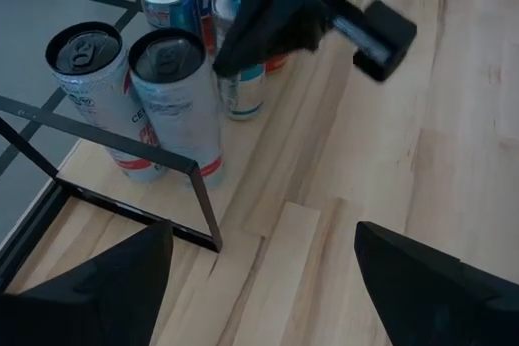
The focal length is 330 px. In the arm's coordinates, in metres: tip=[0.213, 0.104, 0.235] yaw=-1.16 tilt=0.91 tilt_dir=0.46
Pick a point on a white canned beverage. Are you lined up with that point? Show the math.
White canned beverage: at (86, 58)
Going straight down, the gripper lands at: (272, 335)
Gap right in the picture ≈ -0.122 m
Gap up in the picture ≈ 0.151 m
Picture right, in the arm's axes = (cos(yaw), sin(yaw)) = (cos(-1.16), sin(-1.16)) = (0.399, -0.917)
Picture up, in the arm's axes = (-sin(yaw), cos(yaw)) = (0.917, 0.399)
Move = gap right × picture right + gap up × picture up = -0.122 × (0.399, -0.917) + 0.151 × (0.917, 0.399) = (0.090, 0.172) m
Goal = tip + move = (0.213, 0.104) + (0.090, 0.172) = (0.303, 0.276) m
Distance to move = √(0.090² + 0.172²) = 0.194 m
Lined up (within 0.02 m)? 0.194 ≥ 0.02, so no
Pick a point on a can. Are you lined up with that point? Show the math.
Can: at (168, 56)
Going straight down, the gripper lands at: (272, 335)
Gap right in the picture ≈ -0.063 m
Gap up in the picture ≈ 0.151 m
Picture right, in the arm's axes = (cos(yaw), sin(yaw)) = (cos(-1.16), sin(-1.16)) = (0.399, -0.917)
Picture up, in the arm's axes = (-sin(yaw), cos(yaw)) = (0.917, 0.399)
Move = gap right × picture right + gap up × picture up = -0.063 × (0.399, -0.917) + 0.151 × (0.917, 0.399) = (0.113, 0.118) m
Goal = tip + move = (0.213, 0.104) + (0.113, 0.118) = (0.326, 0.222) m
Distance to move = √(0.113² + 0.118²) = 0.163 m
Lined up (within 0.02 m)? 0.163 ≥ 0.02, so no
